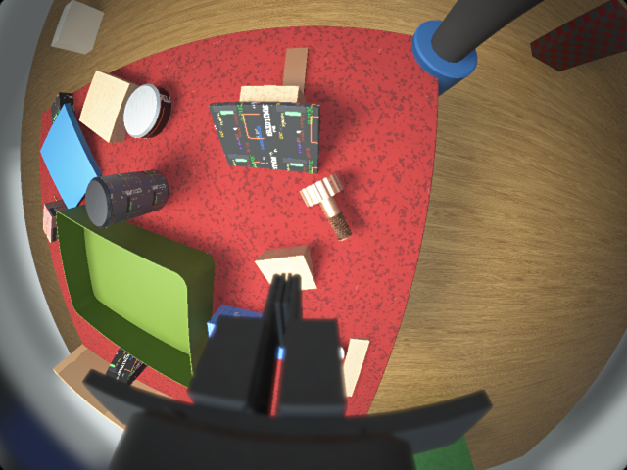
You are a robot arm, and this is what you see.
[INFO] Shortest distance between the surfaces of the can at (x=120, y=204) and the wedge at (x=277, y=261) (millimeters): 175
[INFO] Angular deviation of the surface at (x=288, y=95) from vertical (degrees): 90
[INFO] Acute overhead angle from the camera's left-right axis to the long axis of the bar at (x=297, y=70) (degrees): 86
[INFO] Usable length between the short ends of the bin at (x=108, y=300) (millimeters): 379
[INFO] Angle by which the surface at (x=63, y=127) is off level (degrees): 15
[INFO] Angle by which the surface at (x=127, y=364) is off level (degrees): 72
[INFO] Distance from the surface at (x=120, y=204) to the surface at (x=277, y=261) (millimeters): 213
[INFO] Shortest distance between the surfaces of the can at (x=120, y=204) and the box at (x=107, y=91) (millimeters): 89
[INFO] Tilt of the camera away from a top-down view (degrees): 18
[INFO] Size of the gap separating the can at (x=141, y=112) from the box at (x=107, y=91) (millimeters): 9
